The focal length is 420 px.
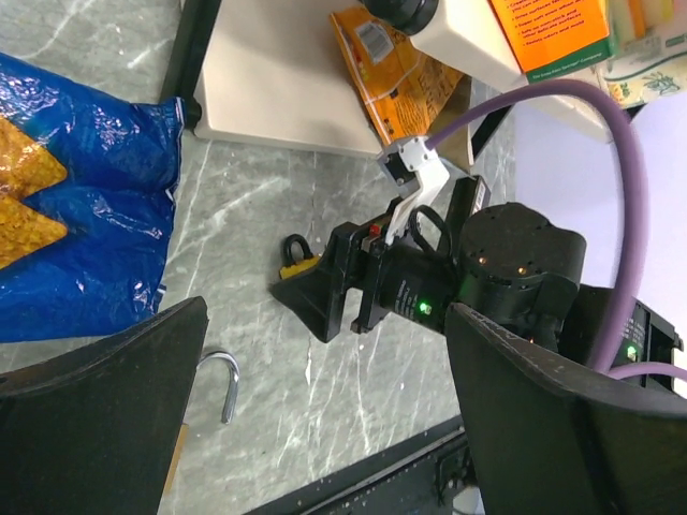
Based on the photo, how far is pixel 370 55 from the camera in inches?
16.59

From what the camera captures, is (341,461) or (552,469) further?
(341,461)

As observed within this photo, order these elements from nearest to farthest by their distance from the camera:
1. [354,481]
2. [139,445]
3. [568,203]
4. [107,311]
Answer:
[139,445]
[107,311]
[354,481]
[568,203]

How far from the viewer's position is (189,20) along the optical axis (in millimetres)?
279

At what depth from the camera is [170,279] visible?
32.8 centimetres

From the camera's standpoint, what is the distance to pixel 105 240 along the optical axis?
26.8cm

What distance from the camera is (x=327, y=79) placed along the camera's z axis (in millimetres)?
428

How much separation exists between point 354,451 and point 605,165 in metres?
0.734

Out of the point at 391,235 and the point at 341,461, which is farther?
the point at 341,461

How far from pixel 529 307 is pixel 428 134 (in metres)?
0.321

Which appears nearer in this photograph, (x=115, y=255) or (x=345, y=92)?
(x=115, y=255)

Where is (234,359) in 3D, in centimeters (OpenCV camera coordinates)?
(-9.4, 8.8, 36.8)

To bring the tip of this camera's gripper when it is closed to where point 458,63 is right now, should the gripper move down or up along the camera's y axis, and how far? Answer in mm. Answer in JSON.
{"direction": "up", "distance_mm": 125}

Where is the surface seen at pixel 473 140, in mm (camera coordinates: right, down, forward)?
(213, -194, 675)

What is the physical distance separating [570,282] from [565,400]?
0.181m

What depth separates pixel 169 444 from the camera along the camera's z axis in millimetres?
117

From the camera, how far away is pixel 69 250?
0.815 ft

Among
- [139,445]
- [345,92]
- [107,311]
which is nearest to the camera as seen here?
[139,445]

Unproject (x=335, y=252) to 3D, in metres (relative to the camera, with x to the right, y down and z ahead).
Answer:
(-0.005, -0.006, 0.310)

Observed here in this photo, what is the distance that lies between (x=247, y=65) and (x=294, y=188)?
0.121 meters

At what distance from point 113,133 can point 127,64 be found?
3.19 inches

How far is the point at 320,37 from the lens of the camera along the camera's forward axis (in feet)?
1.383

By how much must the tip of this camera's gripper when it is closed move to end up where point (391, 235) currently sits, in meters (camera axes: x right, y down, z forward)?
(0.043, -0.036, 0.167)

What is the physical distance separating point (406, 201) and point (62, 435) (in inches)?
10.32

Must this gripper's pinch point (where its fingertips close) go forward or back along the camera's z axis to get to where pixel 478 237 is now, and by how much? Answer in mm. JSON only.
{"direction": "forward", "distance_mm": 101}

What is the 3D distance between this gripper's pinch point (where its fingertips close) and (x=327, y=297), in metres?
0.196

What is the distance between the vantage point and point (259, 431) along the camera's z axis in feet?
1.275
